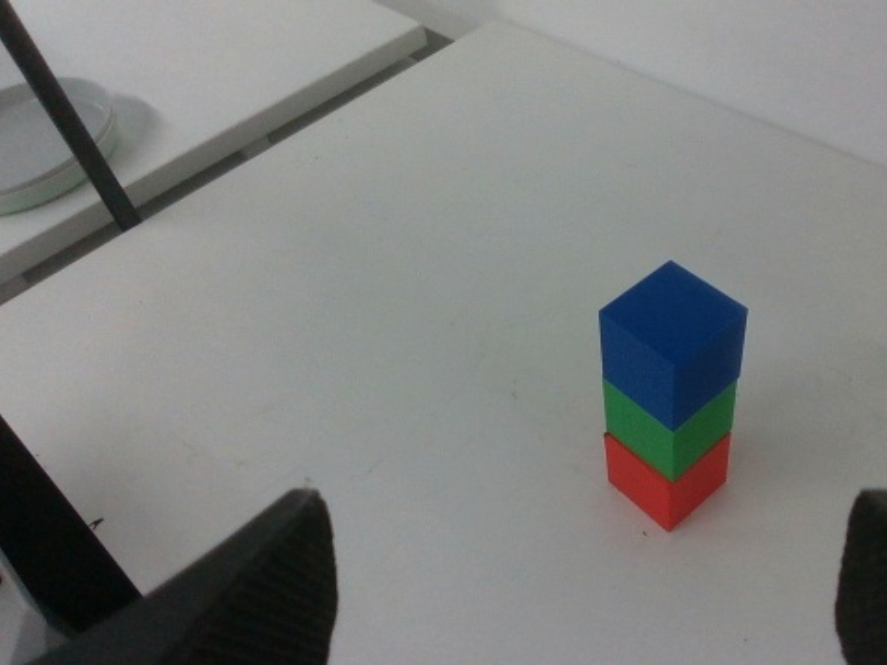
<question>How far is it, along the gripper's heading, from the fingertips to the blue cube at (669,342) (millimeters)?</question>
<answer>253 mm.</answer>
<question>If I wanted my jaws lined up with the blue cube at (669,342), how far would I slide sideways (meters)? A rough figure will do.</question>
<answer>Right 0.05 m.</answer>
